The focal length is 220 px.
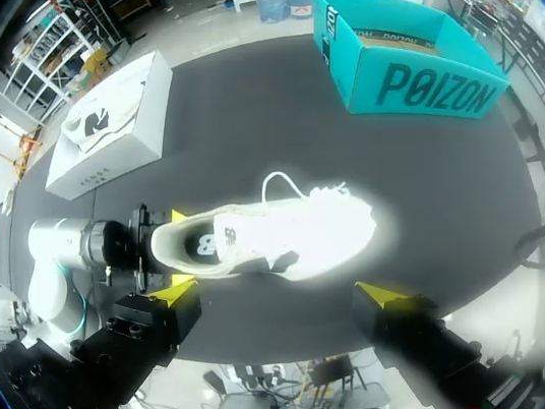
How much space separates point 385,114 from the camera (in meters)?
0.351

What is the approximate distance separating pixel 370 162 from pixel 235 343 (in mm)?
369

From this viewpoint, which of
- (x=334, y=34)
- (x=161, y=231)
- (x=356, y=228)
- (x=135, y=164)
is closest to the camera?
(x=161, y=231)

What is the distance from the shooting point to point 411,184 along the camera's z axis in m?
0.311

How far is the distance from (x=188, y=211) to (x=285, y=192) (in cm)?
16.8

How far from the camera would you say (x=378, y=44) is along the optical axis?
15.75 inches

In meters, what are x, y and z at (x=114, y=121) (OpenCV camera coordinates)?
(-0.407, -0.214, 0.411)

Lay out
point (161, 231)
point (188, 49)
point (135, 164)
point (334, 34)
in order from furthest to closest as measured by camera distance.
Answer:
point (188, 49) → point (135, 164) → point (334, 34) → point (161, 231)

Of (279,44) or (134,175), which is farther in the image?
(279,44)

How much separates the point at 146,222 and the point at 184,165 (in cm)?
12.9

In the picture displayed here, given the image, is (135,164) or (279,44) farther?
(279,44)

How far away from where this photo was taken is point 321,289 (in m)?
0.290

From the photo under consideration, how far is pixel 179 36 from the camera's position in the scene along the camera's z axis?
73.84 inches

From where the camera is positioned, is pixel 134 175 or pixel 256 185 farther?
pixel 134 175

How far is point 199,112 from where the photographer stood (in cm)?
40.7

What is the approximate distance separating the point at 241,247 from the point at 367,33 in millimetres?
616

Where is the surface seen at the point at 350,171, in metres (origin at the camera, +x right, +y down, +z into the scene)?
(0.126, -0.054, 0.331)

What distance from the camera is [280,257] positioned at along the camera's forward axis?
24.2 centimetres

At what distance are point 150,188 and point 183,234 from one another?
17.0 centimetres

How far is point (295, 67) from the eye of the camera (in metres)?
0.409

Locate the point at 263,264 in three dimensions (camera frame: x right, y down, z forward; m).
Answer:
(-0.010, 0.068, 0.241)

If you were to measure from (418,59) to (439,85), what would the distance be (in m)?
0.092

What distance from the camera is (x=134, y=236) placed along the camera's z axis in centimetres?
29.0
